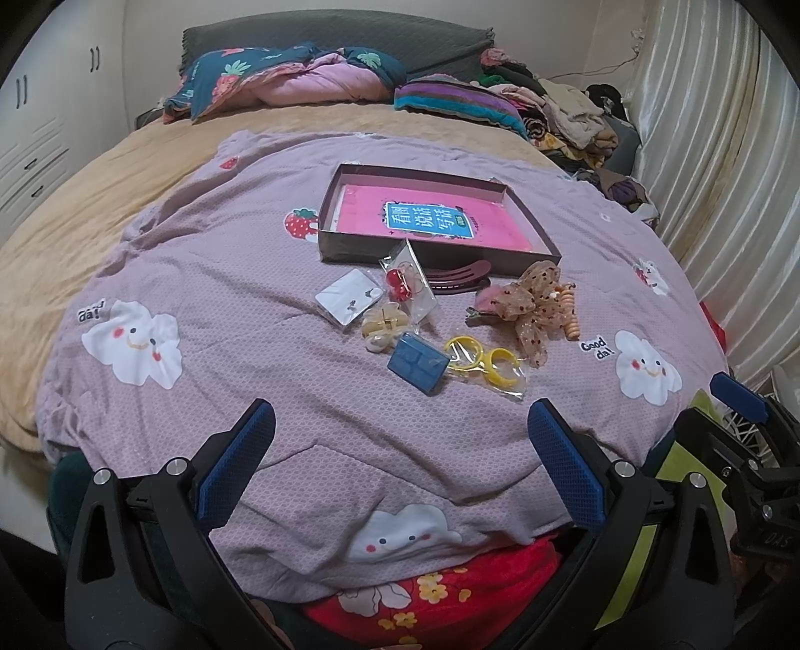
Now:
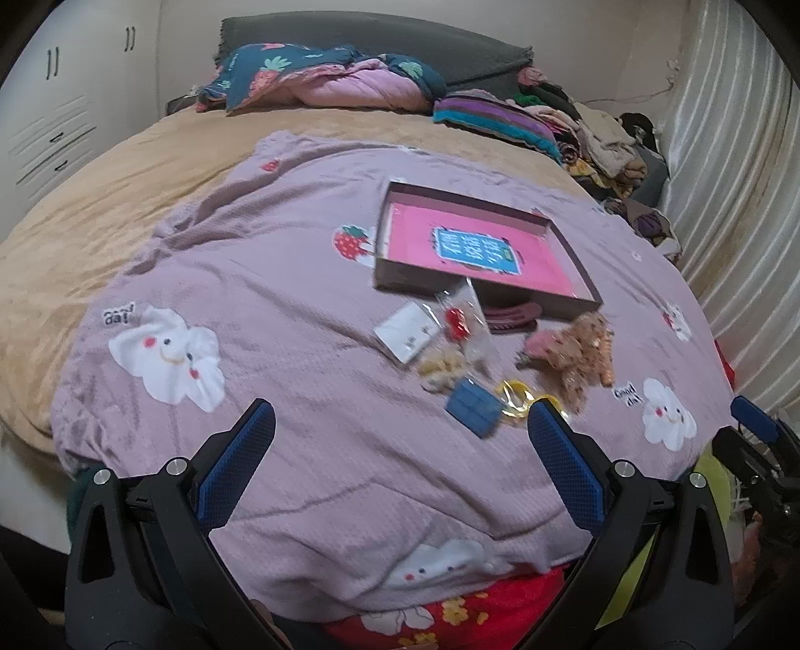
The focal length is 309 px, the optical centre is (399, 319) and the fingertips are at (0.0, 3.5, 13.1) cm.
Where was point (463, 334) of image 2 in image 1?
[405, 294]
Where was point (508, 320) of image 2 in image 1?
[457, 279]
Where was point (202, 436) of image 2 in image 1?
[162, 411]
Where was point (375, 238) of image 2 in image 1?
[320, 214]
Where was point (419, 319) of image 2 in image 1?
[362, 284]
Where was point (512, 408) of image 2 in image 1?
[461, 363]
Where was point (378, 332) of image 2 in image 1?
[319, 298]
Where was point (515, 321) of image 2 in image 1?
[464, 280]
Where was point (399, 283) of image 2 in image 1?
[344, 254]
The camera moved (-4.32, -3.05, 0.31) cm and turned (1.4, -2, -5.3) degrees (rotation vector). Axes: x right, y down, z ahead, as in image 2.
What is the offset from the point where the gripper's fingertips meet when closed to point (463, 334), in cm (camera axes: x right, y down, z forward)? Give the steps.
Same point in image 1: (405, 294)
Lens distortion: small
With the camera's turn undone = (405, 294) rotated by (-1.4, 2, 5.3) degrees = (418, 303)
Disparity in x = 418 - 463 = -45 px
Pixels from centre = 418 - 399 = 19 px
Depth = (focal length * move right - pixels from centre * move ahead) / disparity = (309 * (-4.32) - 19 * 0.31) / (-45) = (-1334.88 - 5.89) / (-45) = -1340.77 / (-45) = 29.8 cm
Right of the camera = (x - centre x) * depth / focal length = (463 - 399) * 29.8 / 309 = 6.2 cm
Down from the camera = (y - centre y) * depth / focal length = (334 - 319) * 29.8 / 309 = 1.4 cm
From the fingertips = (right, down, depth) - fingertips = (6.2, 1.4, 29.8) - (0.0, 3.5, 13.1) = (6.2, -2.1, 16.7) cm
Between the fingers? no
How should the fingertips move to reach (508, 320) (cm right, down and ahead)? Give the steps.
Same point in image 1: (457, 279)
Lens distortion: too large to triangulate
Estimated depth ≈ 33.1 cm
Right of the camera ≈ 12.1 cm
Down from the camera ≈ 0.1 cm
From the fingertips = (right, down, depth) - fingertips = (12.1, 0.1, 33.1) - (0.0, 3.5, 13.1) = (12.1, -3.4, 20.0) cm
Between the fingers? no
